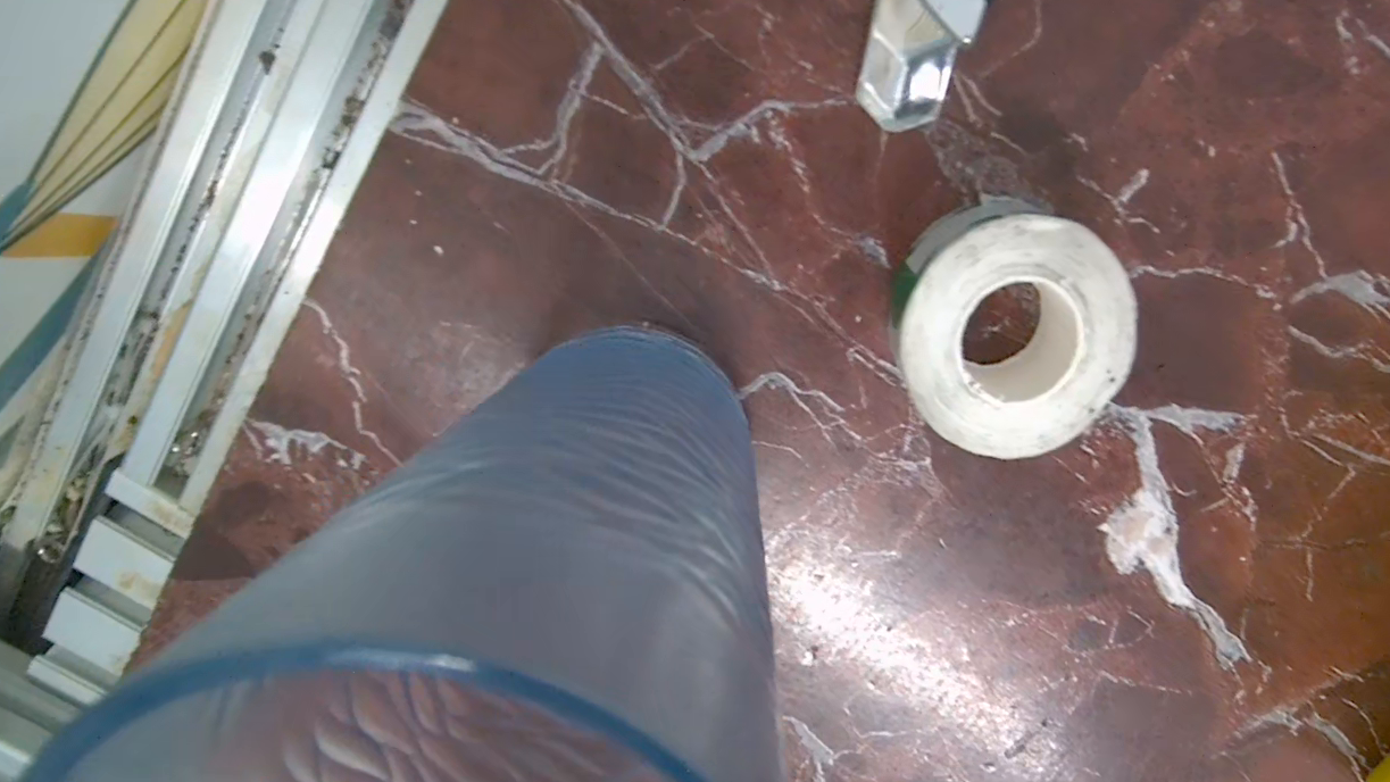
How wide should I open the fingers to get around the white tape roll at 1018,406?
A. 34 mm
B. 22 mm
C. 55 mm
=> C
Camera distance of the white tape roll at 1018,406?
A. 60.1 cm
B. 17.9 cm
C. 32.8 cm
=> B
